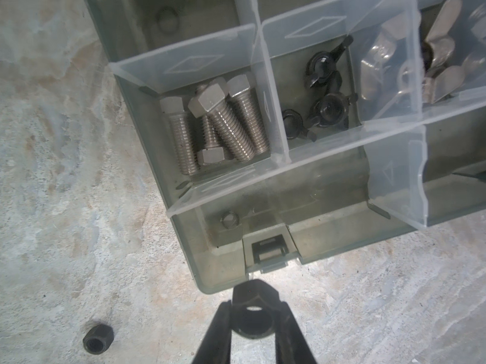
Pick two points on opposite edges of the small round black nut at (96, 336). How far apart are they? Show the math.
Real span: about 2.3 cm
Edge pixels: (88, 331), (109, 346)
Span in pixels = sqrt((109 - 88)^2 + (346 - 331)^2) = 26 px
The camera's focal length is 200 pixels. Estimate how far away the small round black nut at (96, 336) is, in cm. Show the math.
Distance = focal length * real span / span in pixels = 200 * 2.3 / 26 = 17.7 cm
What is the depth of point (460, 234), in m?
0.196
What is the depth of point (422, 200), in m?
0.121
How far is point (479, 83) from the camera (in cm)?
14.1
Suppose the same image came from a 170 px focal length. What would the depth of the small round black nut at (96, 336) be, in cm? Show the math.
Distance = focal length * real span / span in pixels = 170 * 2.3 / 26 = 15.0 cm
